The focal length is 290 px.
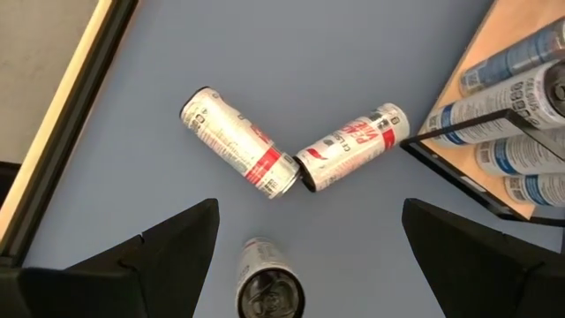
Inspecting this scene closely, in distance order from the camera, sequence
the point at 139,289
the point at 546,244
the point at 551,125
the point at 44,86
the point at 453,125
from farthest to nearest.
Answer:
the point at 44,86 → the point at 546,244 → the point at 453,125 → the point at 551,125 → the point at 139,289

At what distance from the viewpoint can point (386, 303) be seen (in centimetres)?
38.8

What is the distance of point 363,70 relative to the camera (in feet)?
1.42

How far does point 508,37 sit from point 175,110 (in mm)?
505

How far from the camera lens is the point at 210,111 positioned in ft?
1.09

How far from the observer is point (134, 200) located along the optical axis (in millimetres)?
356

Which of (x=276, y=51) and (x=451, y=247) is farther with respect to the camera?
(x=276, y=51)

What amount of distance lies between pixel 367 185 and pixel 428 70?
215 millimetres

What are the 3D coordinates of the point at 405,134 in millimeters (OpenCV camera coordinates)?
(160, -35, 379)

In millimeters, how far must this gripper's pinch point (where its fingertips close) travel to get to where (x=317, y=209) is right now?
288

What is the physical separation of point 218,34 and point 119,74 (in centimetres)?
14.4

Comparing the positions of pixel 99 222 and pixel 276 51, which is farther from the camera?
pixel 276 51

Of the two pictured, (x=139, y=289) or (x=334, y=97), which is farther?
(x=334, y=97)

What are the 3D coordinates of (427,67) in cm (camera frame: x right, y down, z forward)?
(22.6, -14.9, 45.1)

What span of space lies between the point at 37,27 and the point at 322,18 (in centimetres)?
123.4

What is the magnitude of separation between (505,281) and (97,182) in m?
0.40

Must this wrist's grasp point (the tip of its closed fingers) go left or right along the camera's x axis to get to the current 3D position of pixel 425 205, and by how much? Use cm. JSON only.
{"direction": "right", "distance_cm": 3.8}

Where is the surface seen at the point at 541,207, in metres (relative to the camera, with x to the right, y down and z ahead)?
(0.403, 0.072, 0.444)

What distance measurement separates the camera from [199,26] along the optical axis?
401 millimetres

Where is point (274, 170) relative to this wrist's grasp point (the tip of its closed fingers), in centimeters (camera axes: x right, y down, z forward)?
(-2.3, -0.9, 22.3)

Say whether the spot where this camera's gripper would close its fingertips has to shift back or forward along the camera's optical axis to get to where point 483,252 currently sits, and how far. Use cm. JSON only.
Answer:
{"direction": "back", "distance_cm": 4.1}

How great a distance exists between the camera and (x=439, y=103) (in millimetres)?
409

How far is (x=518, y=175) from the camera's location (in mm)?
351

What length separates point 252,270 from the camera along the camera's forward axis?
0.745 feet

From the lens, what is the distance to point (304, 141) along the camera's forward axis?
0.40 m

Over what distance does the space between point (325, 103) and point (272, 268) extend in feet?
0.86

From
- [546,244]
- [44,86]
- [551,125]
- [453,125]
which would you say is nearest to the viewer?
[551,125]
